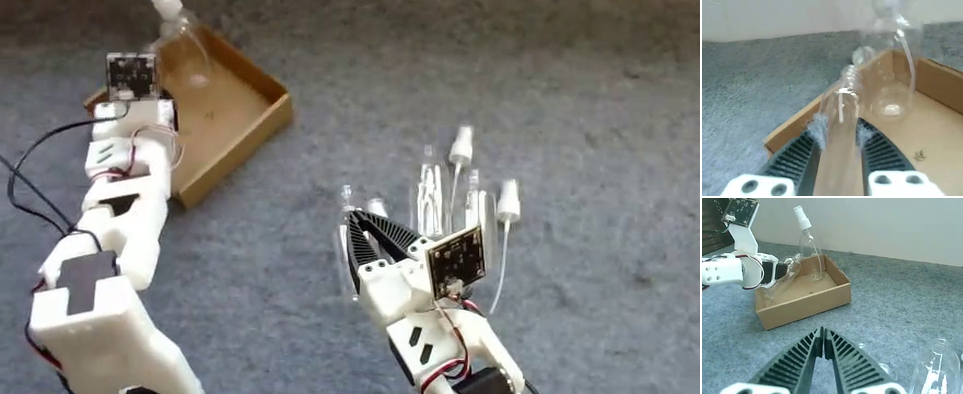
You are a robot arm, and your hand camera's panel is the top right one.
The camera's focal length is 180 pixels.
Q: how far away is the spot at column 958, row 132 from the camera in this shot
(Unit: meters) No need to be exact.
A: ~0.15 m.
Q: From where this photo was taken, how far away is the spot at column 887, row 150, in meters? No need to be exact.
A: ~0.09 m.
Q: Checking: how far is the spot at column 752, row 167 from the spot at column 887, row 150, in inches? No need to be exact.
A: ~5 in.
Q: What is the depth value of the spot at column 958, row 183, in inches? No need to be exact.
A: ~5 in.
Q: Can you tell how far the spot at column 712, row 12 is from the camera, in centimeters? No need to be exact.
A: ~37 cm.
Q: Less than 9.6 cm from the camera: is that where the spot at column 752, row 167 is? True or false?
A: False.
